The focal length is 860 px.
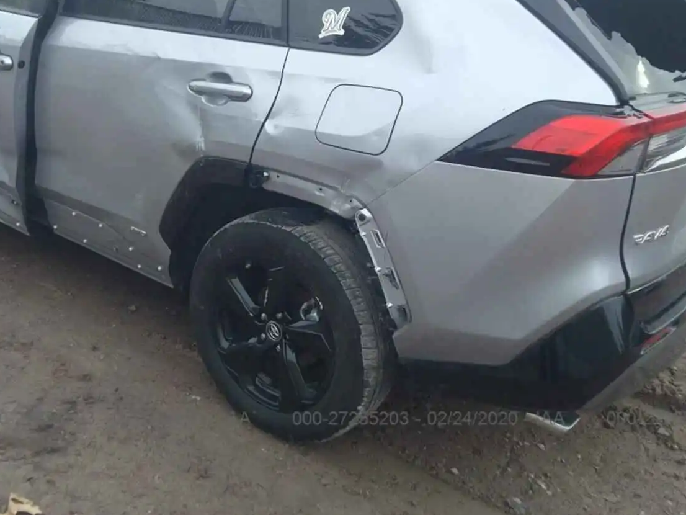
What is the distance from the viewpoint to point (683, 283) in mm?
2576

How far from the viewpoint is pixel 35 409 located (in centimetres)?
304

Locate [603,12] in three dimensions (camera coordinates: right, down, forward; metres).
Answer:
(0.74, -0.70, 2.47)

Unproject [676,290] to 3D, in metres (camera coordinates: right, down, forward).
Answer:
(0.95, 0.09, 2.54)

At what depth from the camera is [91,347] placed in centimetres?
346

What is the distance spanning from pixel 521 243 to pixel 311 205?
0.70m

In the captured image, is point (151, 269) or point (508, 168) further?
point (151, 269)

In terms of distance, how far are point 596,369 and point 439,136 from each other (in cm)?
75

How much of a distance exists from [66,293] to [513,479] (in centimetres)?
208

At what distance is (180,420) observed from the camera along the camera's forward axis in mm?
3064

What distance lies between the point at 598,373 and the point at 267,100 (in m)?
1.23

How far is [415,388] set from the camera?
2709mm

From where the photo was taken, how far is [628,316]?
2352 millimetres

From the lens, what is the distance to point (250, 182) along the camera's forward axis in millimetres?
2708

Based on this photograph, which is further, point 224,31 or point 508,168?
point 224,31

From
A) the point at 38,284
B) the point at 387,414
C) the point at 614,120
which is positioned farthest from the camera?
the point at 38,284

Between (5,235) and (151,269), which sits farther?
(5,235)

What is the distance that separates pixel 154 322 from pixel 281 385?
1.00 metres

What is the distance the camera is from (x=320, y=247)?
101 inches

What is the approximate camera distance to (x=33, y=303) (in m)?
3.71

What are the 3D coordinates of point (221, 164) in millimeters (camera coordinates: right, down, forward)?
(-396, -303, 2752)

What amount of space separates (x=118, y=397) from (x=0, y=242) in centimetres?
149

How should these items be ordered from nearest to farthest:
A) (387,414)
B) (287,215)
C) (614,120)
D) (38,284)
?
(614,120)
(287,215)
(387,414)
(38,284)
